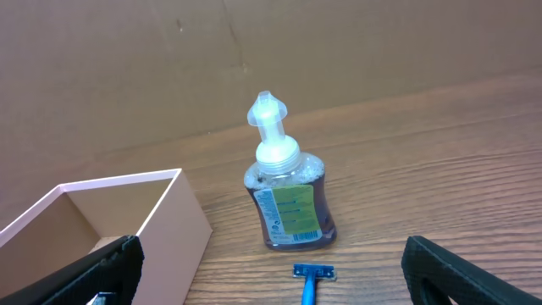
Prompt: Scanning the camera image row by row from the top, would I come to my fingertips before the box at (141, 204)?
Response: no

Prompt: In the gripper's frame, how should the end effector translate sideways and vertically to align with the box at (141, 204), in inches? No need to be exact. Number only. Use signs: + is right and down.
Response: -7, 5

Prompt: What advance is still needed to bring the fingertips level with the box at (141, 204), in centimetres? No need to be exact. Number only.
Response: 22

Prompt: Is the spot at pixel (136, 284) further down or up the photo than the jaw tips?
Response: down

